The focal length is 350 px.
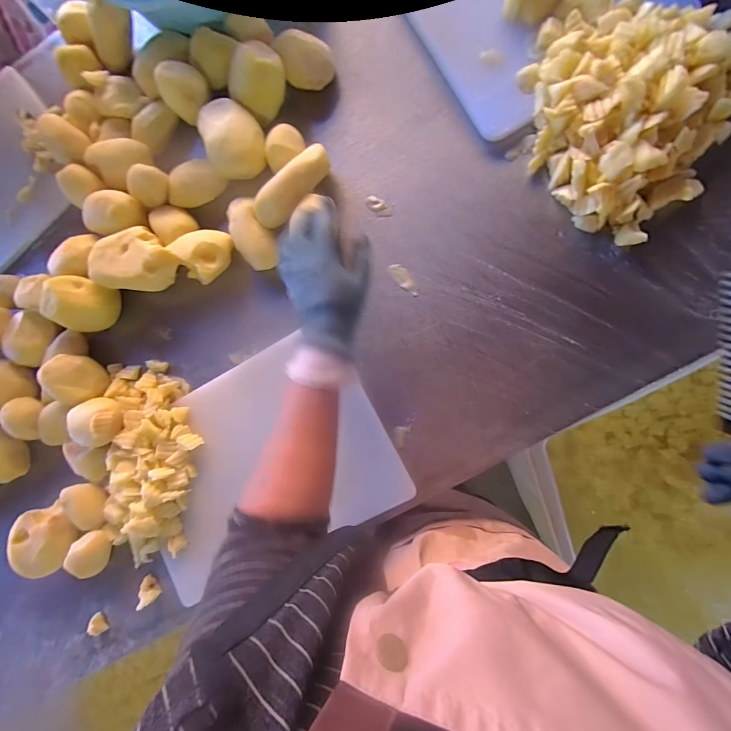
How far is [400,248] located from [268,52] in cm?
29.4

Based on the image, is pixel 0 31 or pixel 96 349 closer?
pixel 96 349

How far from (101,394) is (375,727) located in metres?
0.515

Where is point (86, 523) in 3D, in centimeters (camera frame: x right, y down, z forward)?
(-38.4, 21.7, 47.6)

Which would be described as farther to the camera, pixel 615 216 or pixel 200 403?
pixel 200 403

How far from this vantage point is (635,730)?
15.3cm

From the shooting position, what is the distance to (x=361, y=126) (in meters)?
0.472

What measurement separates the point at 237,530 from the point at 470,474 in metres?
0.272

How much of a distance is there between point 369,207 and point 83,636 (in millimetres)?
719

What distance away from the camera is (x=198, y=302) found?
1.608 ft

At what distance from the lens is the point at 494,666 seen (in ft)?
0.538

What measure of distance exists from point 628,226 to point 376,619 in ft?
1.546

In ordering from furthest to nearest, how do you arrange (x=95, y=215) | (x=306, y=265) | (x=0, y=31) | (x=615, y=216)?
(x=0, y=31) → (x=95, y=215) → (x=615, y=216) → (x=306, y=265)

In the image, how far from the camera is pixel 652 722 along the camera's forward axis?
157 millimetres

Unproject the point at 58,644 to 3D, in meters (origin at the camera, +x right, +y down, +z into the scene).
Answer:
(-0.444, 0.404, 0.501)

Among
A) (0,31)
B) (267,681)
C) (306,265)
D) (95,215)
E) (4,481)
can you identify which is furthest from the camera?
(0,31)

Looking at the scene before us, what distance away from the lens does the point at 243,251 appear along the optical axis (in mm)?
458

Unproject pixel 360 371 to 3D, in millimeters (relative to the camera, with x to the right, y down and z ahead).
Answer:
(-6, 8, 437)

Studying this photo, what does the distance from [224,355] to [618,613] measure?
0.479 m

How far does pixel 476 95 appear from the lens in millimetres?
435

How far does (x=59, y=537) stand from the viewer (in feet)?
1.556

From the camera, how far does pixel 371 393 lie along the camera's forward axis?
1.440 ft

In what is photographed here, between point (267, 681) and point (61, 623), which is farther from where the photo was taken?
point (61, 623)
